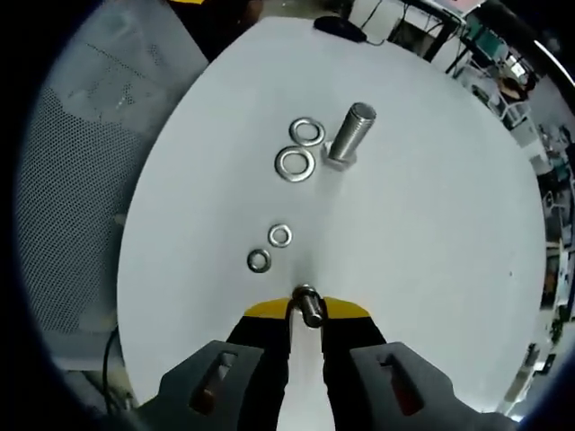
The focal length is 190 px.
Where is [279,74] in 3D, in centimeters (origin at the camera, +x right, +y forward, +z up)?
(-2.7, 19.6, 18.1)

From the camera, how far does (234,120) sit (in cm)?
17.3

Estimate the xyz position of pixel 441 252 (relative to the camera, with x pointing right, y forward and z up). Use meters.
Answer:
(0.157, 0.167, -0.042)

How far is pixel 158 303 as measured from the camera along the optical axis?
4.96 inches

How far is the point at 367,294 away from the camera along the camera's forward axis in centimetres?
15.0

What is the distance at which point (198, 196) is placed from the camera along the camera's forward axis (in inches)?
6.00

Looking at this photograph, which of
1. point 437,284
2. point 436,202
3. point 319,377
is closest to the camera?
point 319,377

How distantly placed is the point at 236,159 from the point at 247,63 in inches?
6.64

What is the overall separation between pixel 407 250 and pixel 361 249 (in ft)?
0.169

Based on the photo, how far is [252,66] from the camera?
197 millimetres

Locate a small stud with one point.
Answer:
(310, 305)

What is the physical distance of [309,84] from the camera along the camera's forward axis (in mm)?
196

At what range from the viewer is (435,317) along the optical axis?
5.92 inches

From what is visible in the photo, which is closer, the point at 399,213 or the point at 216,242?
the point at 216,242

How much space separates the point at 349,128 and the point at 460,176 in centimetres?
20.6

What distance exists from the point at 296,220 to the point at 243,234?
1.81 inches

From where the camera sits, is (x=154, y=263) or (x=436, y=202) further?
(x=436, y=202)

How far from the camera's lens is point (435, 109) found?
0.732 ft
